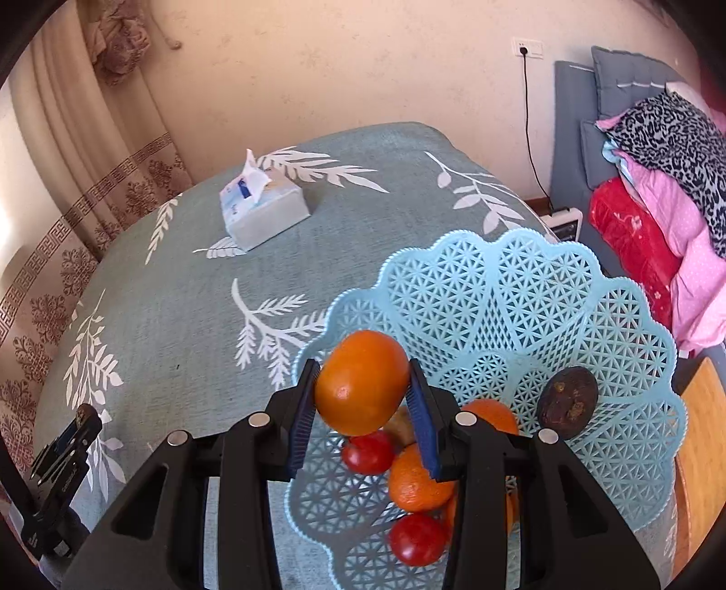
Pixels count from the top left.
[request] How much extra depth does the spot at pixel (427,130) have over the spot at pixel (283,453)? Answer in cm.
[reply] 32.5 centimetres
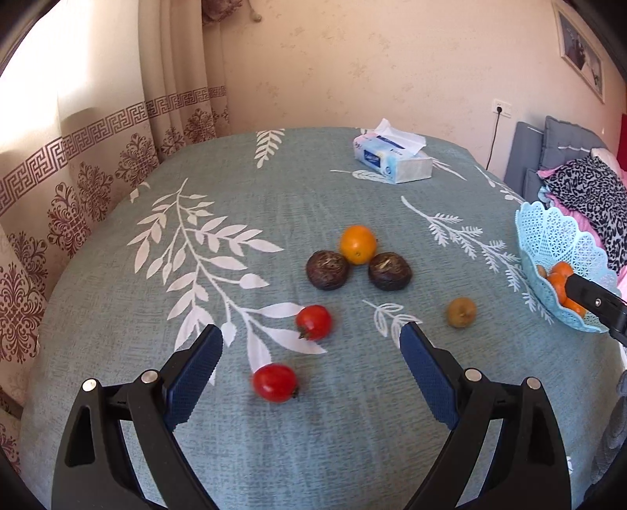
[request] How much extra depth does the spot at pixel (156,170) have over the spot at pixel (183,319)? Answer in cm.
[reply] 23.6 centimetres
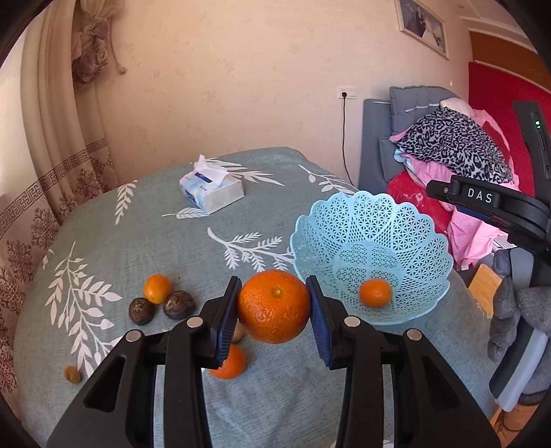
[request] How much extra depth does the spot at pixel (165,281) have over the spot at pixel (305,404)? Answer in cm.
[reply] 10.1 centimetres
